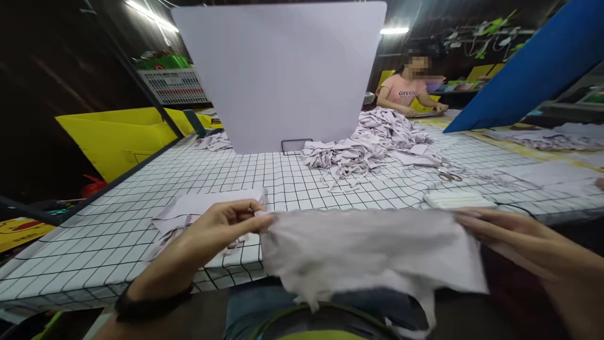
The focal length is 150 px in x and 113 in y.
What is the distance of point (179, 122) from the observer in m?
1.01

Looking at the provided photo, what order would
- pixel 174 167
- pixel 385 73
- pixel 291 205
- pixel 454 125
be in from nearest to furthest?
1. pixel 291 205
2. pixel 174 167
3. pixel 454 125
4. pixel 385 73

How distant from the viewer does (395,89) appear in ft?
4.02

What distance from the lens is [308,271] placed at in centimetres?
20.9

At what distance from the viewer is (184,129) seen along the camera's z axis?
1.05 meters

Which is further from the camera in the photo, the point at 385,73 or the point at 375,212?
the point at 385,73

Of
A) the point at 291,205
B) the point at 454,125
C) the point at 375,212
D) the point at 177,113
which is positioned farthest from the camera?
the point at 177,113

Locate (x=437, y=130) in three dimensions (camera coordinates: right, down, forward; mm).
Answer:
(884, -339, 934)

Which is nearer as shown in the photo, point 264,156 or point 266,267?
point 266,267

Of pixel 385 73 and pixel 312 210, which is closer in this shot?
pixel 312 210

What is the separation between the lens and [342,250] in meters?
0.20

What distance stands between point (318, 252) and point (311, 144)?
593 millimetres

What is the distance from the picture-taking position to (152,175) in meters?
0.64

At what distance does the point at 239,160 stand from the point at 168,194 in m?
0.32

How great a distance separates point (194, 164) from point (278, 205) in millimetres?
536

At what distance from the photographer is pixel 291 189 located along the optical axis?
0.51m

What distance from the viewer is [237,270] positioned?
0.34 meters

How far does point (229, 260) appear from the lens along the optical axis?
1.064ft

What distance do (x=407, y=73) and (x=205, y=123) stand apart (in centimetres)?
172.6

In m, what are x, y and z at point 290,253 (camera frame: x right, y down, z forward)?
(-0.009, 0.153, 0.207)

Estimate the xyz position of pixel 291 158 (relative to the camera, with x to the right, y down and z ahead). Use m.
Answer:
(-0.026, -0.077, 0.706)

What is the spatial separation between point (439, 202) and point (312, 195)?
0.35 metres

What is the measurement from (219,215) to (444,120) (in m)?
1.53
